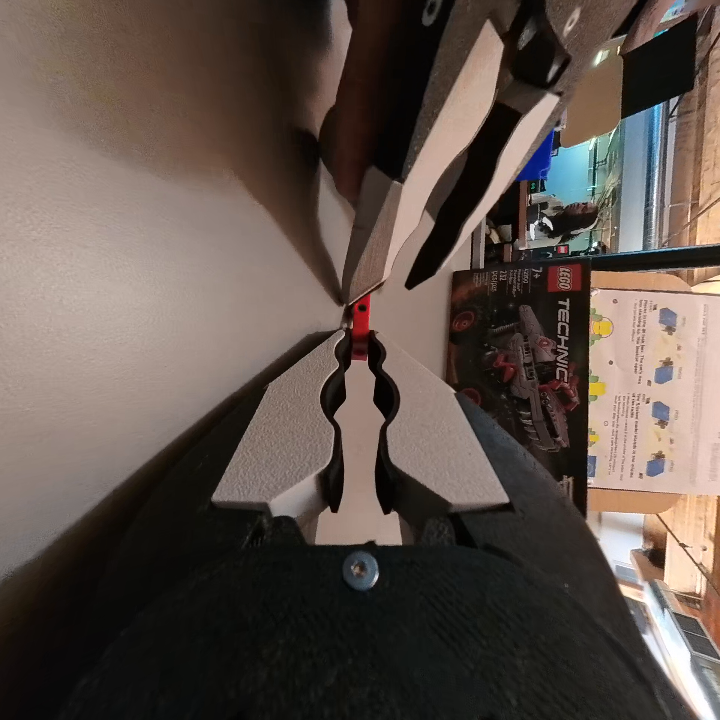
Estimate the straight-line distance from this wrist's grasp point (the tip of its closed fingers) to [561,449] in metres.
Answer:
0.27

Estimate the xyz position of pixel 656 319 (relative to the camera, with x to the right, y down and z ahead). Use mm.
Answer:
(419, -57, 426)

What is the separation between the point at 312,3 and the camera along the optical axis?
0.12 meters

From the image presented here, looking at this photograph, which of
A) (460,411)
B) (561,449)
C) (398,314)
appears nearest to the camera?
(460,411)

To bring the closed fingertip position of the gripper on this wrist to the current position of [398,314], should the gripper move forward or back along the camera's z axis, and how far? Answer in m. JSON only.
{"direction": "forward", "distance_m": 0.073}

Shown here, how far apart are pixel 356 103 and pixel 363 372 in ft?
0.40

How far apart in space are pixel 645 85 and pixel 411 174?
6.872 ft

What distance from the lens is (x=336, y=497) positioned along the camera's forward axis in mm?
79

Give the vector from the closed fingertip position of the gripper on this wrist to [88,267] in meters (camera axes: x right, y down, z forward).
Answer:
(-0.058, -0.005, -0.088)

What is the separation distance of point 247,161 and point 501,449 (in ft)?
0.38

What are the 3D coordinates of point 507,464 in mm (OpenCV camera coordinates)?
(35, 25, 72)

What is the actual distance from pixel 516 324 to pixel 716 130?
7.56m

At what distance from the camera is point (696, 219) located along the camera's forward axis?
4701 mm

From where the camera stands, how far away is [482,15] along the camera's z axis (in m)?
0.07

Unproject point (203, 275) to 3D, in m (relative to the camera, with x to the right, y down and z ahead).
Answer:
(-0.045, -0.025, 0.087)

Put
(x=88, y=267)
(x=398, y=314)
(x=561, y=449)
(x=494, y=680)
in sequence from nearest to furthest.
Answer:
(x=494, y=680)
(x=88, y=267)
(x=398, y=314)
(x=561, y=449)

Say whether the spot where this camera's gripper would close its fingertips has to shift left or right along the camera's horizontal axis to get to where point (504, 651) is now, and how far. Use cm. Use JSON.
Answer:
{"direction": "right", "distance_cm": 2.0}

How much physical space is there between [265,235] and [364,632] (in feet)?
0.36

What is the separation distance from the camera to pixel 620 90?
1386mm

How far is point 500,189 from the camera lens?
0.14 metres

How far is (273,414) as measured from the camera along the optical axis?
0.09 meters

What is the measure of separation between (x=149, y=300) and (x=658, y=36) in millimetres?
2280

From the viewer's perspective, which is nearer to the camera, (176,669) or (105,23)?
(176,669)

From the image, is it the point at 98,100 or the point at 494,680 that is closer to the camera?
the point at 494,680

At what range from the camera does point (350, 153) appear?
10.9cm

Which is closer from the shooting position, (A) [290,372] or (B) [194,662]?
(B) [194,662]

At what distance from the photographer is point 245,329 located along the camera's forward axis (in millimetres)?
101
